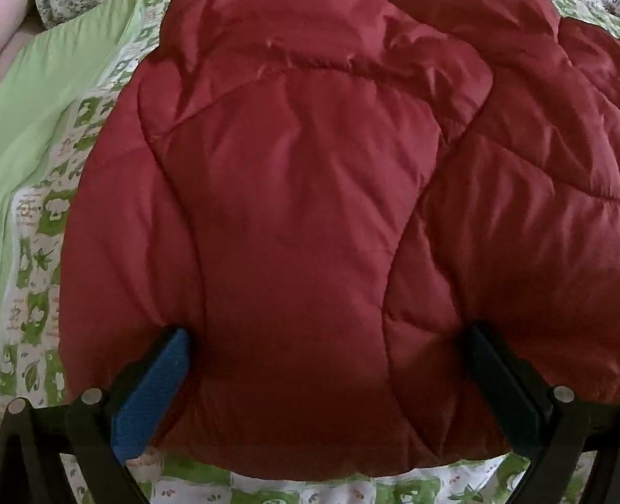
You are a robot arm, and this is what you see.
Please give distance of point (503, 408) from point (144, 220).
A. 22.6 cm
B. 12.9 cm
B. 12.9 cm
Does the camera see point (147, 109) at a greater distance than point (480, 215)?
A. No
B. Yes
B. Yes
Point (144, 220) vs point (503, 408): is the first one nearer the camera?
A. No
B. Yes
A. No
